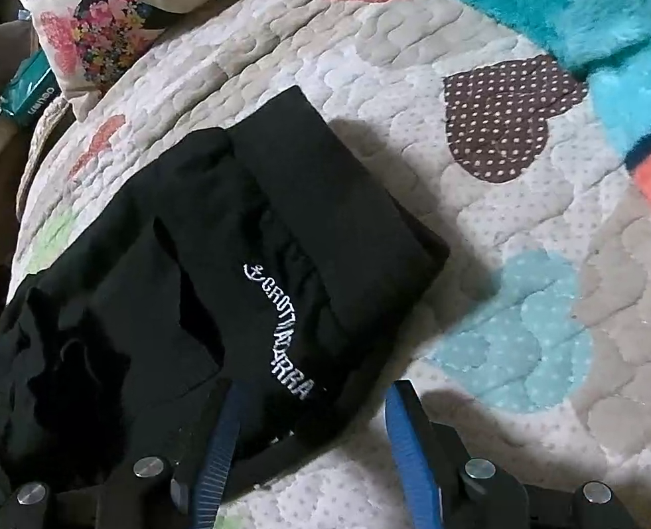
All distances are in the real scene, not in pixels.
The vector from the spot at (525, 227) to the spot at (300, 106) has a length of 101 mm.
In this image, the spot at (73, 149) is behind the spot at (169, 436) by roughly 225 mm.
Of the two, the spot at (525, 227) and the spot at (300, 106), the one nearest the camera is the spot at (525, 227).
